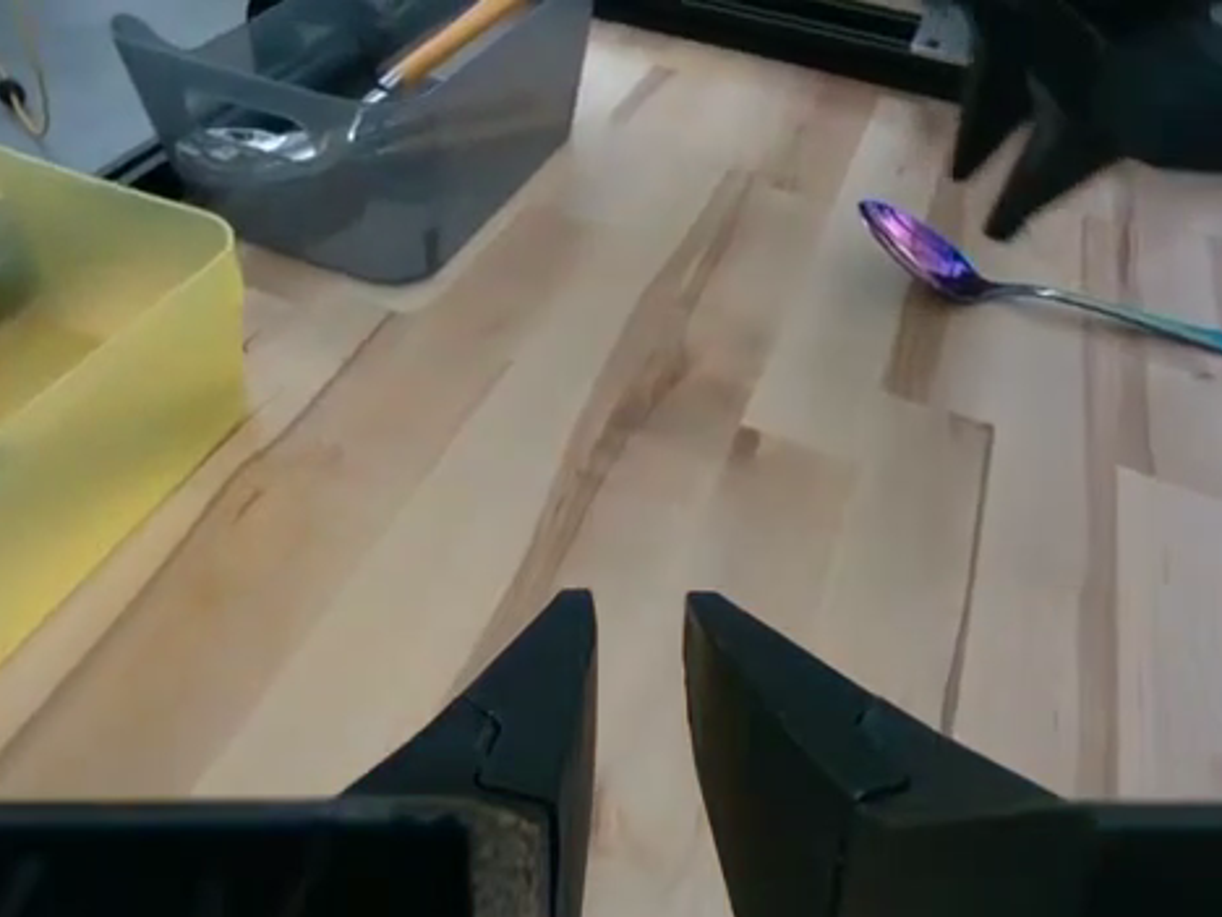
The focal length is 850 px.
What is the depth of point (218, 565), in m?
0.255
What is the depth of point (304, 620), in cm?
24.4
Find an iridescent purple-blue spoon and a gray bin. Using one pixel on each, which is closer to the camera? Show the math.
Iridescent purple-blue spoon: at (925, 252), depth ≈ 36.4 cm
Gray bin: at (374, 210), depth ≈ 32.5 cm
Depths: 32.5 < 36.4
Closer to the camera: gray bin
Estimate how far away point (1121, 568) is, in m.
0.276
